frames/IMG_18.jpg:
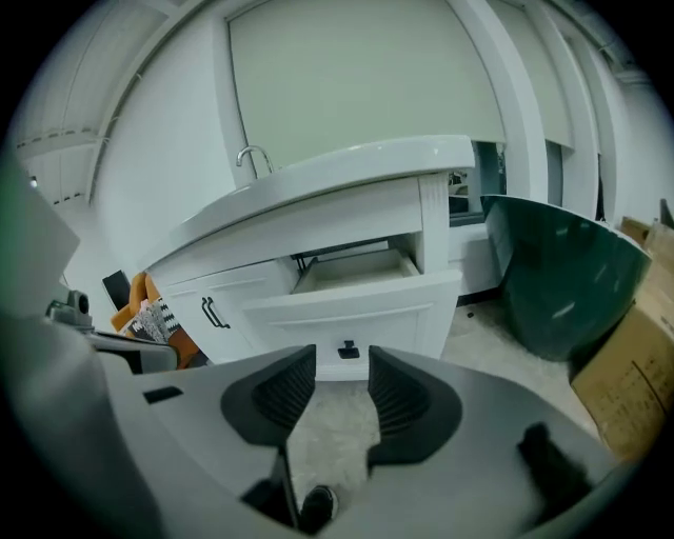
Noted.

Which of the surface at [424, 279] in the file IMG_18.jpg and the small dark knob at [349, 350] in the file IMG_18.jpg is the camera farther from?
small dark knob at [349, 350] in the file IMG_18.jpg

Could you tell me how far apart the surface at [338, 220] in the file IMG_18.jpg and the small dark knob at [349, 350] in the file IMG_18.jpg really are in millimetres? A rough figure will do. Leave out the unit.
210

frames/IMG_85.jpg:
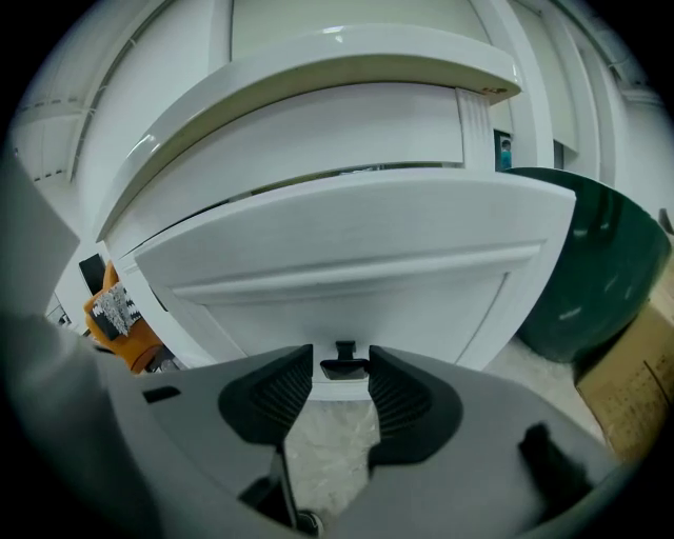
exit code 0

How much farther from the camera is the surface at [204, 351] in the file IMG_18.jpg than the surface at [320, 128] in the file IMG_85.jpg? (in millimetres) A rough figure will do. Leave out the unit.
461

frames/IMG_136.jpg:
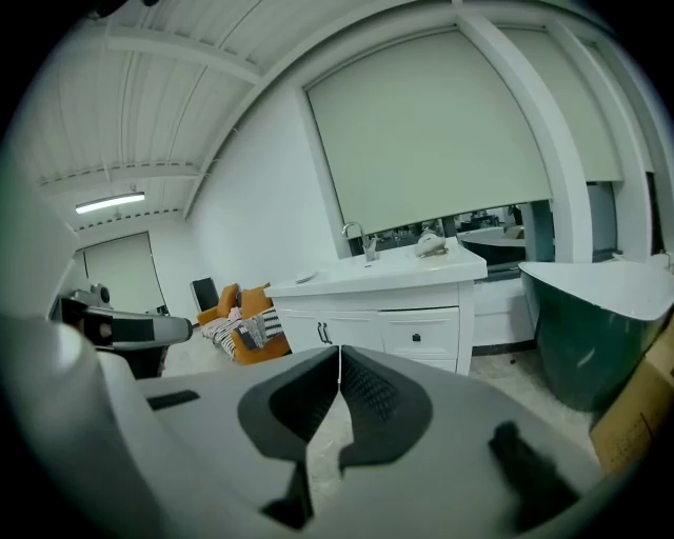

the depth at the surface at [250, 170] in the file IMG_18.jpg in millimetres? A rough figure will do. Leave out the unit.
818

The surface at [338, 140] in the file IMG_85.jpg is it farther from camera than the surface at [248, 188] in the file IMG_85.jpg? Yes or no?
no

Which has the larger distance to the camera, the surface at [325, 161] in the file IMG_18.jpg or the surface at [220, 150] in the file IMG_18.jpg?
surface at [220, 150] in the file IMG_18.jpg

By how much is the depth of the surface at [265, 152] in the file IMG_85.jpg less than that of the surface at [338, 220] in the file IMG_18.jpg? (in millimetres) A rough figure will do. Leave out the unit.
124

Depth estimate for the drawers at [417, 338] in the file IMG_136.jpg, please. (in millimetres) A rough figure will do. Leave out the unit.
539

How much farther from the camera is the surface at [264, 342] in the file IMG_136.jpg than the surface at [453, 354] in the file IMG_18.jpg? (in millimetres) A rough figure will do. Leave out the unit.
477

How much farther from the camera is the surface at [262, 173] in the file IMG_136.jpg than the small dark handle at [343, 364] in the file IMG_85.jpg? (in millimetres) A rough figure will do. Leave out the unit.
1310

